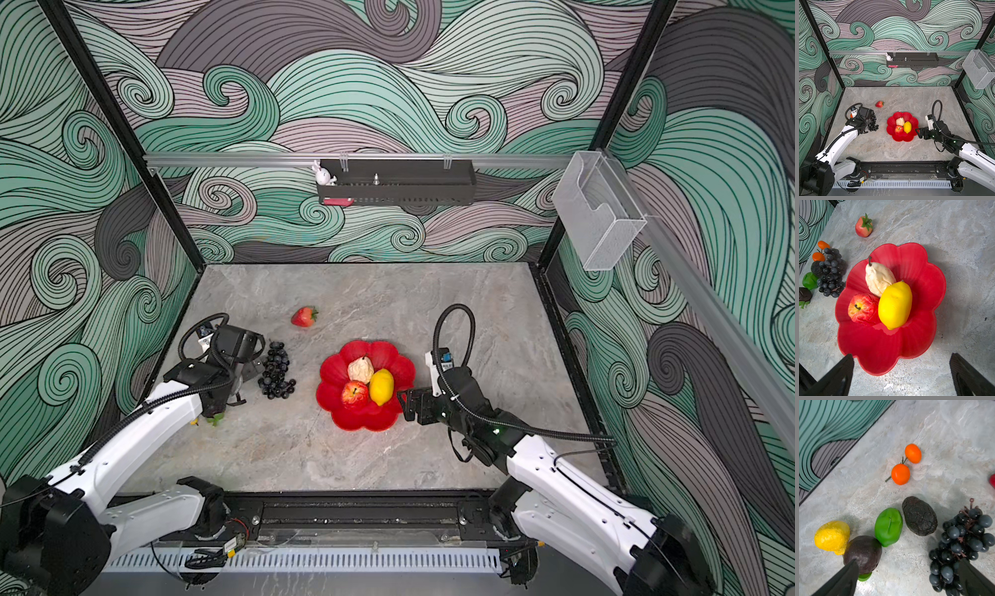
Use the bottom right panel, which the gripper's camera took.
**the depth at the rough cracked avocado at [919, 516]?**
~186 millimetres

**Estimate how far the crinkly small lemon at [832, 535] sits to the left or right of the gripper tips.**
left 127 millimetres

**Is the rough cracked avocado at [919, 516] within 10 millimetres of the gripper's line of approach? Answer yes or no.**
no

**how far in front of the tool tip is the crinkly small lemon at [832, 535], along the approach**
~76 millimetres

